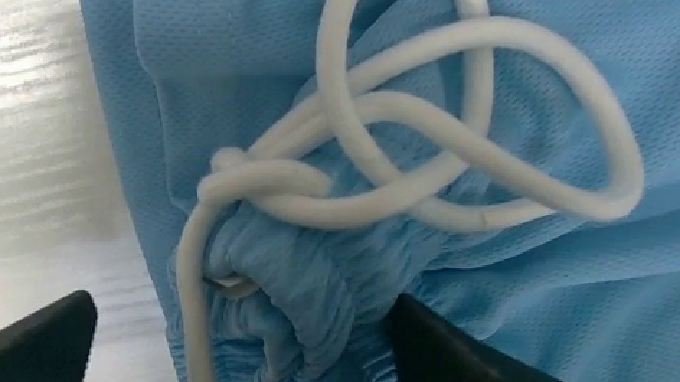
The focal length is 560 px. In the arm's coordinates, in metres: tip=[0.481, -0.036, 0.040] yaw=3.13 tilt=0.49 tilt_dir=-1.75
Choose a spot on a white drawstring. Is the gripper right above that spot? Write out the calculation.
White drawstring: pixel (264, 175)
Spot straight below the gripper: (241, 303)
Offset right in the picture: about 0.004 m
Offset up in the picture: about 0.041 m
Picture right, in the arm's axes = (cos(yaw), sin(yaw)) = (cos(3.13), sin(3.13)) = (-1.000, 0.012)
Picture up, in the arm's axes = (-sin(yaw), cos(yaw)) = (-0.012, -1.000)
Move = offset right * picture right + offset up * picture up = 0.004 * (-1.000, 0.012) + 0.041 * (-0.012, -1.000) = (-0.004, -0.041) m
Target = tip + move = (0.481, -0.036) + (-0.004, -0.041) = (0.477, -0.077) m
Length of the move = sqrt((-0.004)^2 + (-0.041)^2) = 0.041 m
Lined up (within 0.02 m)? 0.041 >= 0.02, so no
